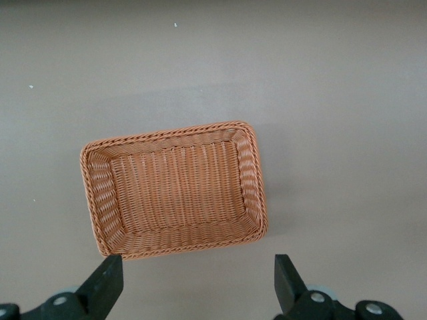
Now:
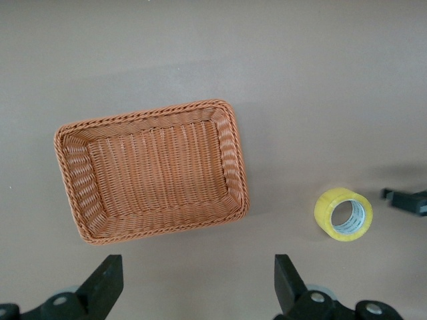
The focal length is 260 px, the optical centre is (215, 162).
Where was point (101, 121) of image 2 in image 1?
[125, 139]
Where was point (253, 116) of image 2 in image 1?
[273, 137]
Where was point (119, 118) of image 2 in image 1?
[143, 137]
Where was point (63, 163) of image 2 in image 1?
[87, 179]
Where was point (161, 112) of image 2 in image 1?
[184, 132]
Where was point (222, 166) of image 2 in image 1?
[241, 186]
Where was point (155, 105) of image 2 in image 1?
[177, 124]
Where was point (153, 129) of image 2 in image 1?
[174, 147]
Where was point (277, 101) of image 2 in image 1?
[297, 123]
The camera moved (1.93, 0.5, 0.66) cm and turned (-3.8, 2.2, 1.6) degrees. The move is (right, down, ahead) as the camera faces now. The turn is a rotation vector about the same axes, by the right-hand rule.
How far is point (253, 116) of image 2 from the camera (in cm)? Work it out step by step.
Same point in image 1: (273, 137)
Lens distortion: small
With the camera's turn undone = (273, 137) rotated by (3.8, -2.2, -1.6) degrees = (262, 118)
Parallax in x = 262 - 253 = 9 px, too small to triangulate
Depth by eye ≈ 54.9 cm
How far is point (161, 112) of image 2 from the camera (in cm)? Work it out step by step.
Same point in image 1: (184, 132)
Lens distortion: small
With the camera's turn undone = (184, 132) rotated by (3.8, -2.2, -1.6) degrees = (172, 115)
Parallax in x = 172 - 161 = 11 px
Pixels from centre = 172 - 215 = -43 px
Depth = (focal length * move right - pixels from centre * move ahead) / parallax = (260 * 1.93 - (-43) * 0.66) / 11 = (501.8 - (-28.38)) / 11 = 530.18 / 11 = 48.2 cm
